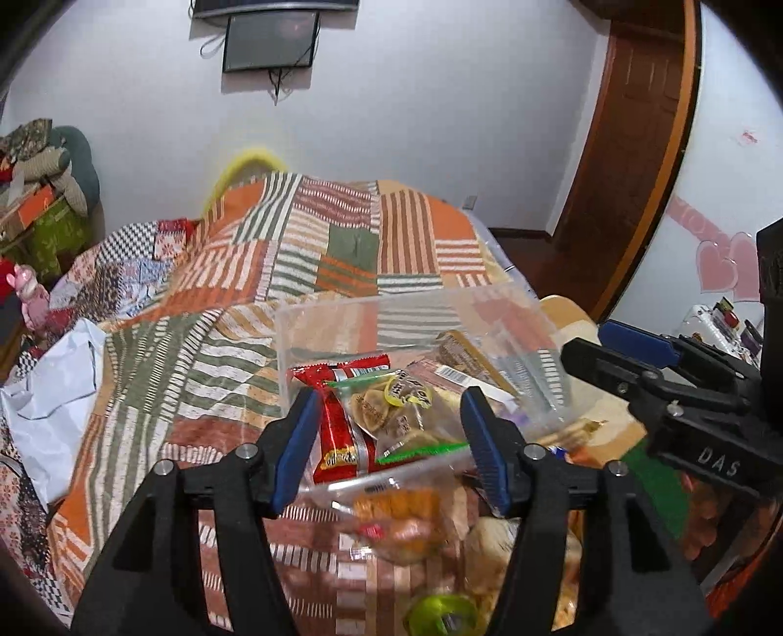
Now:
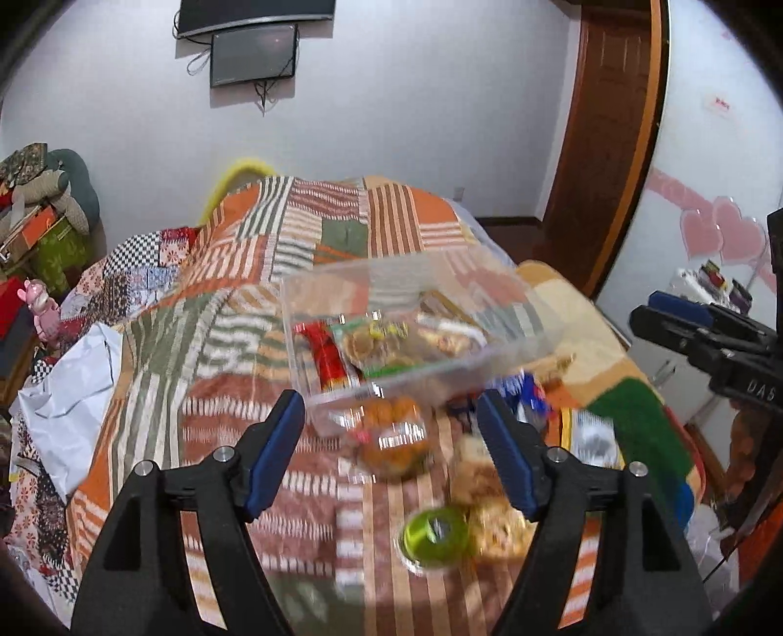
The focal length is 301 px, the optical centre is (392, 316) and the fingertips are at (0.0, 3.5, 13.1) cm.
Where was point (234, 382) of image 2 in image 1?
[220, 429]
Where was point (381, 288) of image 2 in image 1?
[392, 320]
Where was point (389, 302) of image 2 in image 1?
[401, 337]
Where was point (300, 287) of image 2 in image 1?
[300, 313]
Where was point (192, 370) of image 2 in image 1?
[173, 408]
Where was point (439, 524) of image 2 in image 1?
[451, 617]
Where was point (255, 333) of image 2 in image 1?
[246, 369]
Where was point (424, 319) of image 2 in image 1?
[445, 372]
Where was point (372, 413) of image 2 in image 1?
[384, 502]
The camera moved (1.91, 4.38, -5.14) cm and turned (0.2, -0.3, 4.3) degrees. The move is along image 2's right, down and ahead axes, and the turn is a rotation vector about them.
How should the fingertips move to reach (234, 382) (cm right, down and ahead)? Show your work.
In image 1: (220, 429)
Lens distortion: too large to triangulate
Estimated depth ≈ 27.2 cm
Right of the camera ≈ -16.2 cm
Down from the camera ≈ 6.8 cm
Offset = (right, down, depth) − fingertips = (-16.2, 6.8, 27.2) − (0.0, 3.5, 13.1) = (-16.2, 3.3, 14.1) cm
If I closed now, would that point be between the fingertips? no
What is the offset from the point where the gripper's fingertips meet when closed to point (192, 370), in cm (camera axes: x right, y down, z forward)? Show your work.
In image 1: (173, 408)
Lens distortion: too large to triangulate
Estimated depth ≈ 26.9 cm
Right of the camera ≈ -21.6 cm
Down from the camera ≈ 5.9 cm
Offset = (right, down, depth) − fingertips = (-21.6, 5.9, 26.9) − (0.0, 3.5, 13.1) = (-21.6, 2.4, 13.8) cm
If I closed now, would that point be between the fingertips? no
